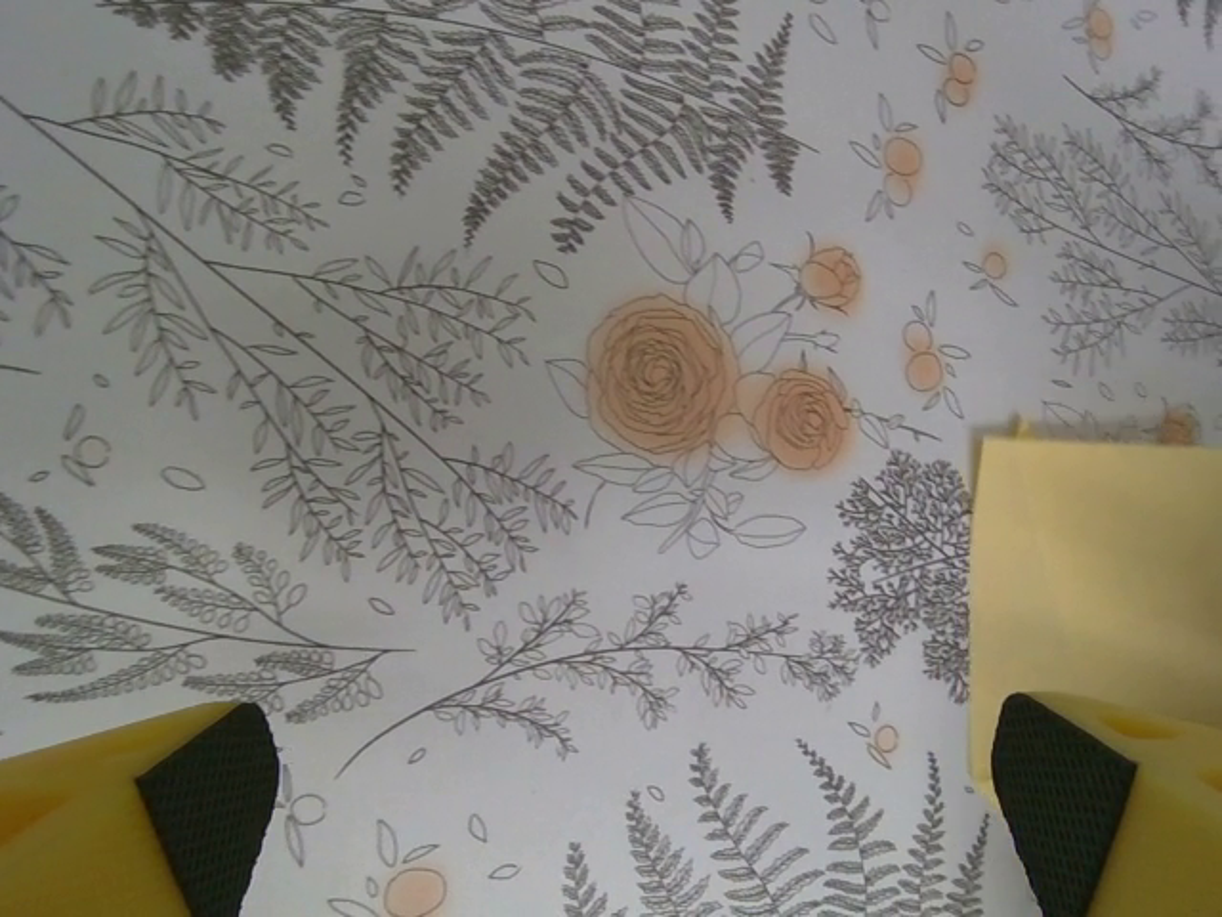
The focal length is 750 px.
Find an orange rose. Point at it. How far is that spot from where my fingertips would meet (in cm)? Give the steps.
Where the fingertips would meet: at (631, 731), depth ~ 9.4 cm
Orange rose: at (663, 367), depth ~ 18.4 cm
Forward = object depth - fingertip depth = 18.4 - 9.4 = 9.0 cm
Right of the fingertips ~ 1.0 cm
Down from the fingertips ~ -5.7 cm
Straight-line distance = sqrt(forward**2 + right**2 + down**2) = sqrt(9.0**2 + 1.0**2 + (-5.7)**2) = 10.7 cm
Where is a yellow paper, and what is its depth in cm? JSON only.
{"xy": [1096, 535], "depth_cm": 22.5}
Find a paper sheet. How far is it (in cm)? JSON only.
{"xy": [503, 377], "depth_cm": 17.1}
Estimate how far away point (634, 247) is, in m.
0.183
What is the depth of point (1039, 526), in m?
0.222
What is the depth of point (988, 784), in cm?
21.3
